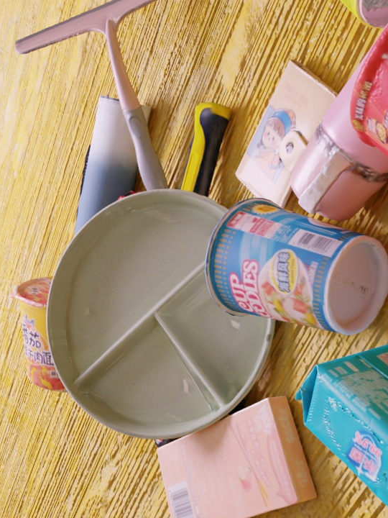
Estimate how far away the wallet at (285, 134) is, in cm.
56.6
